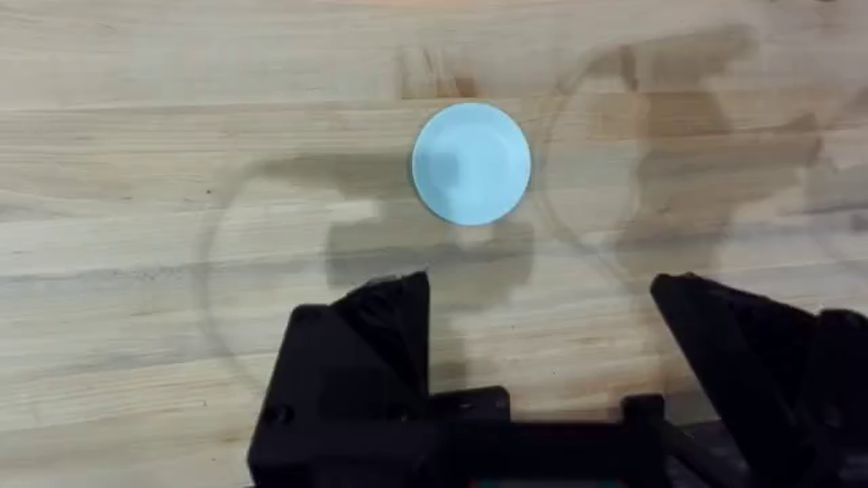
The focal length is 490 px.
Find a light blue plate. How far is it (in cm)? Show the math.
Position in the image: (471, 151)
Opposite edges: (471, 103), (471, 224)
Size in the image = 224 - 103 = 121 px
Physical size ~ 11.3 cm
Depth = focal length * physical size / size in the image = 490 * 11.3 / 121 = 45.8 cm
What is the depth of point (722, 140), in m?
0.513
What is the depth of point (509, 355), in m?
0.504
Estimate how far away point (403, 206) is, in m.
0.470
